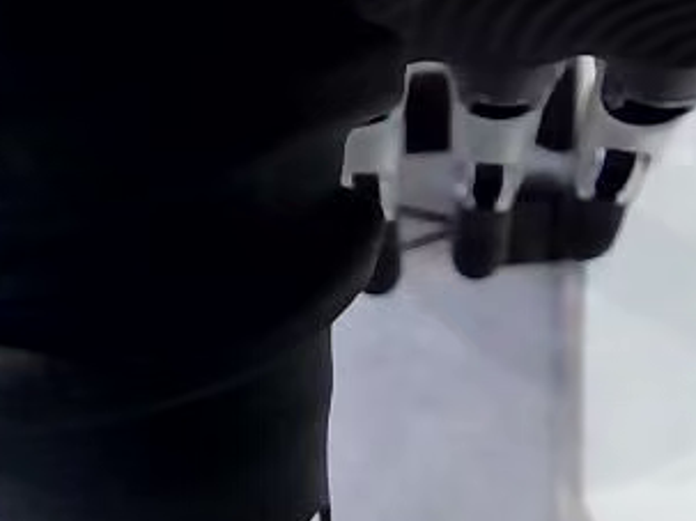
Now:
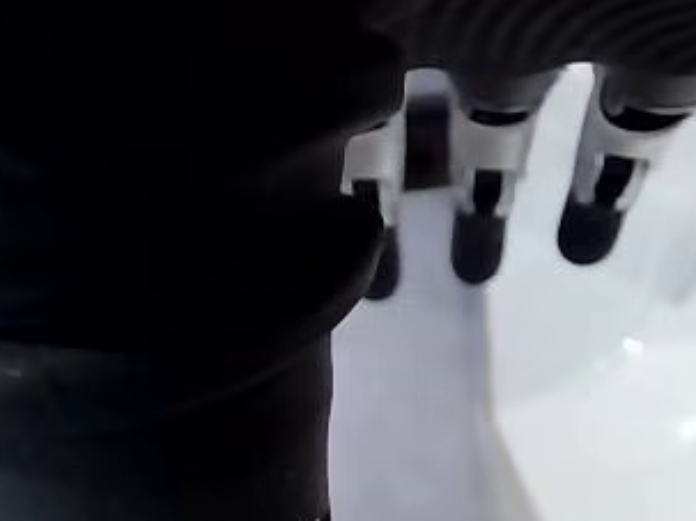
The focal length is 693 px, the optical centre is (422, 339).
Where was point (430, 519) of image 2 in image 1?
out of view
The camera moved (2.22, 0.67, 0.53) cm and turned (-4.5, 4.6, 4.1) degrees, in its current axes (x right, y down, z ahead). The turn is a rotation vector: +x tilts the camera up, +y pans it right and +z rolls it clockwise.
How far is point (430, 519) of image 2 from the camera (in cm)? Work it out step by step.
Same point in image 1: out of view, so can't triangulate
Depth by eye ≈ 56.8 cm
